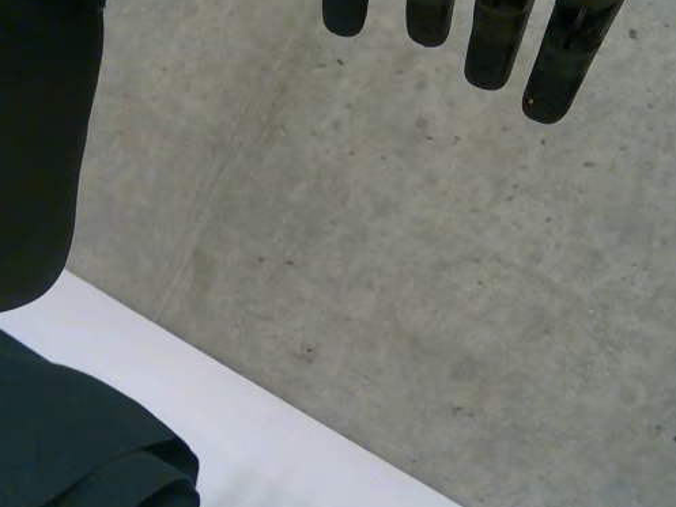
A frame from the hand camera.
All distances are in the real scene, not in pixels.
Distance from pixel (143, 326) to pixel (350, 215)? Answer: Roughly 0.318 metres
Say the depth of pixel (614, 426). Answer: Roughly 0.654 metres
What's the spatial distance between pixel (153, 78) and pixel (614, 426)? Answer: Roughly 0.735 metres
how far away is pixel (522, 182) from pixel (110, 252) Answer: Roughly 0.558 metres
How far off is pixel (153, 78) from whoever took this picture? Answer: Roughly 0.712 metres
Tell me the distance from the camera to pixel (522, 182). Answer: Roughly 0.644 metres
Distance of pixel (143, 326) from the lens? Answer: Roughly 0.721 metres
